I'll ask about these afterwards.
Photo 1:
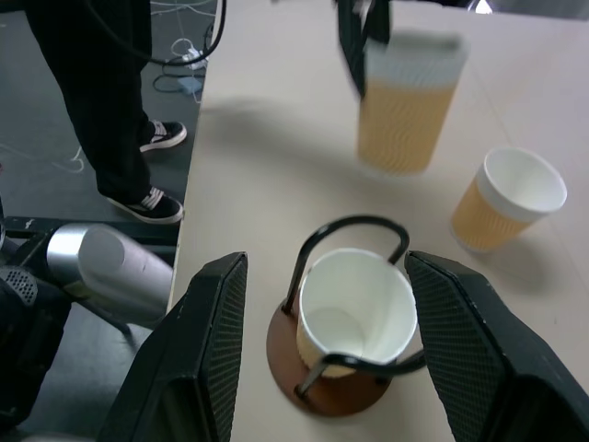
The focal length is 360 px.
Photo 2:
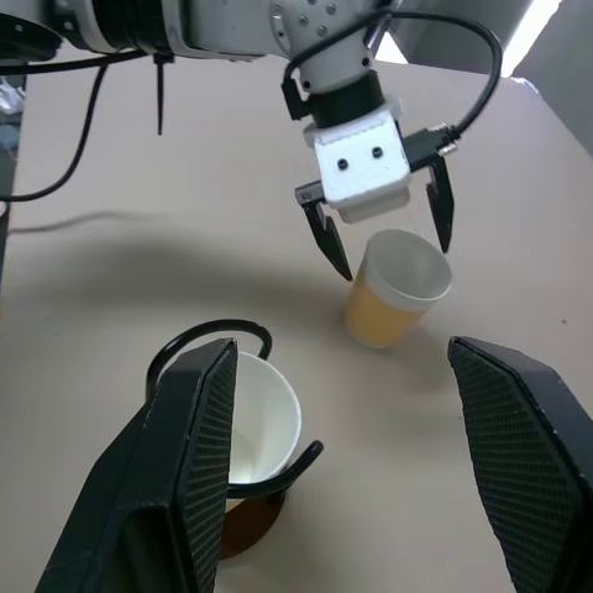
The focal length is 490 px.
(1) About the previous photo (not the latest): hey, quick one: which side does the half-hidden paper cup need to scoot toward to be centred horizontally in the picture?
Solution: left
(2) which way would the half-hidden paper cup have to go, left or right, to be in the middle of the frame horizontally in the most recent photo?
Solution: left
